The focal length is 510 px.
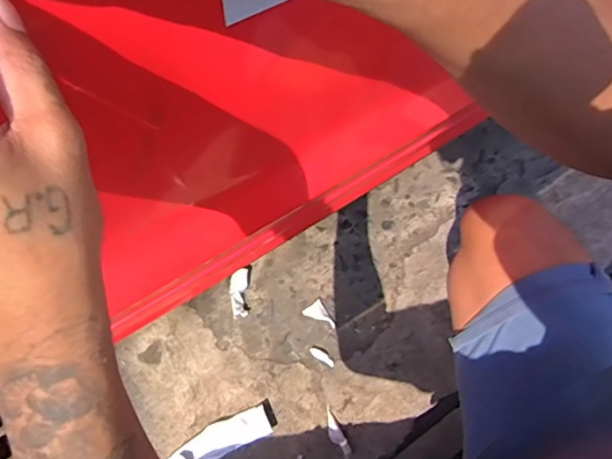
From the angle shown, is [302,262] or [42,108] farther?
[302,262]

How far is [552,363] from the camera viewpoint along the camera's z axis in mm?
483

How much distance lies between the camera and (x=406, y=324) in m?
0.79

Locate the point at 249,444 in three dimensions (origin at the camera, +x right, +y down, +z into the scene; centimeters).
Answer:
(-7.9, 29.8, 70.1)

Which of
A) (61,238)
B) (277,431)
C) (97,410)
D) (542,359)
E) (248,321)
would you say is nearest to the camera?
(61,238)

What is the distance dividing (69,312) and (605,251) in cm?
88.6

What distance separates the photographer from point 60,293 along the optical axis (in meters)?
0.18

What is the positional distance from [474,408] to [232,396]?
35.5cm

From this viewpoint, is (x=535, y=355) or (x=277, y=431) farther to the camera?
(x=277, y=431)

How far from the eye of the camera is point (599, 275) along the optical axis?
519mm

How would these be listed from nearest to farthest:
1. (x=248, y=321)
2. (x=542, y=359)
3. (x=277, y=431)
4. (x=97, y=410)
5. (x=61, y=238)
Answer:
(x=61, y=238), (x=97, y=410), (x=542, y=359), (x=277, y=431), (x=248, y=321)

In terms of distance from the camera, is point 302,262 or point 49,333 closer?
point 49,333

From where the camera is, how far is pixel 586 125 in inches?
10.10

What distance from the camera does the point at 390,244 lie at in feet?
2.81

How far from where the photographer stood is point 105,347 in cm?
20.5

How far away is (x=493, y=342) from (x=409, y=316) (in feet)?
0.91

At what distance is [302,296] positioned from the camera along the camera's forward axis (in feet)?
2.67

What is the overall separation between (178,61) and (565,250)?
45.8 centimetres

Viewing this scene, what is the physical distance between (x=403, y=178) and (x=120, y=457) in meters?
0.79

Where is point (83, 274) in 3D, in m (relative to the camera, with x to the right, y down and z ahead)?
(-0.084, 0.017, 0.191)

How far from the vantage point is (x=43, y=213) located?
17.4 cm

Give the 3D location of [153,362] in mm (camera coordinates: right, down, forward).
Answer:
(-231, 202, 766)

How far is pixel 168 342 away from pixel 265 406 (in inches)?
7.14
